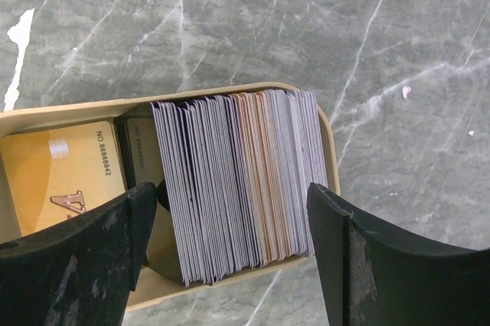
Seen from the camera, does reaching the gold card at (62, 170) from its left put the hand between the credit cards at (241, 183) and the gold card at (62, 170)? no
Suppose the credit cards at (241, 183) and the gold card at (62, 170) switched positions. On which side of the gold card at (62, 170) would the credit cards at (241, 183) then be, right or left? left
